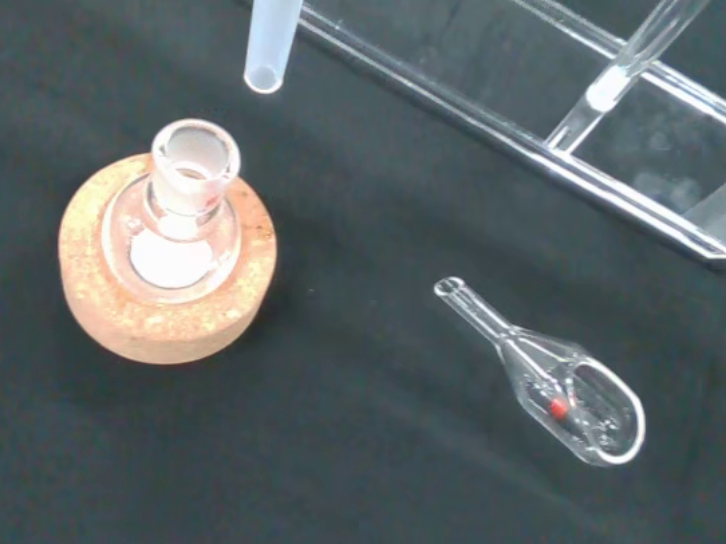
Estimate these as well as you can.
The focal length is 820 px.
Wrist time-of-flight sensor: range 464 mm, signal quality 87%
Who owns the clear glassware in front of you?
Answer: Can't tell from the photo.
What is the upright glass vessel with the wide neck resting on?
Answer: It is resting on a round, tan, cork-like ring.
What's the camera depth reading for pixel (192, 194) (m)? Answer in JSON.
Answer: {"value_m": 0.251}
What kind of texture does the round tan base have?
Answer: Speckled, cork-like.
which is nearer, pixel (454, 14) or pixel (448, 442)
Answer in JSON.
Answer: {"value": "pixel (448, 442)"}
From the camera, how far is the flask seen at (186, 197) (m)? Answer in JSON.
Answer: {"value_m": 0.252}
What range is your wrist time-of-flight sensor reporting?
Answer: My wrist time-of-flight sensor is reporting a range of 464 mm.
